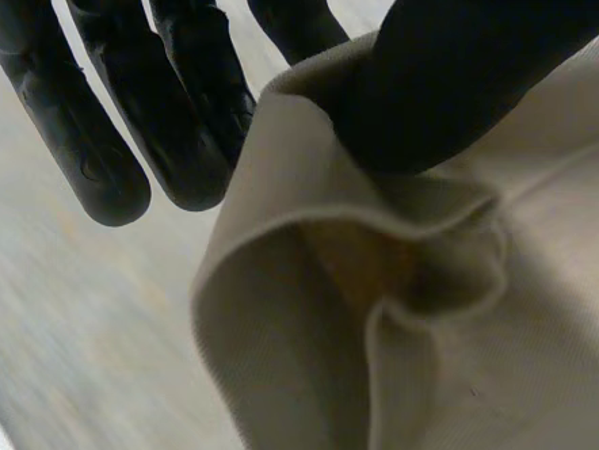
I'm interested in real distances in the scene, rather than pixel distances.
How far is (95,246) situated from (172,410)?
0.252 metres

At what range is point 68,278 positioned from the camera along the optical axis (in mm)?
723

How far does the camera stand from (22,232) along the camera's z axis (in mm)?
725

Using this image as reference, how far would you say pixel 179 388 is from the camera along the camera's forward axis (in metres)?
0.720

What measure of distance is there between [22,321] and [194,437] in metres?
0.287

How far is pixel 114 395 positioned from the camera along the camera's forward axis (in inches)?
27.99

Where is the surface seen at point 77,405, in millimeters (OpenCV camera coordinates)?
(-302, 248, 704)

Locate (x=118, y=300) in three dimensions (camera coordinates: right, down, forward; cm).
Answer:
(-25.3, 10.5, 72.7)

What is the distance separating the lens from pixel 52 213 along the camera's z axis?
2.401ft

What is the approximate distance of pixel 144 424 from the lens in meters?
0.710

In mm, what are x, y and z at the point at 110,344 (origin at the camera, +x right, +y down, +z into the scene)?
(-262, 166, 718)

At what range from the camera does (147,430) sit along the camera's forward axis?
70.9cm

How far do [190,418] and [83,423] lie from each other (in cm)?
14.6

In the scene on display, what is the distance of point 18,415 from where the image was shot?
27.37 inches

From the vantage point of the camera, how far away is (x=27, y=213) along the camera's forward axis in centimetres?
72.8

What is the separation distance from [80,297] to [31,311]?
0.231 feet
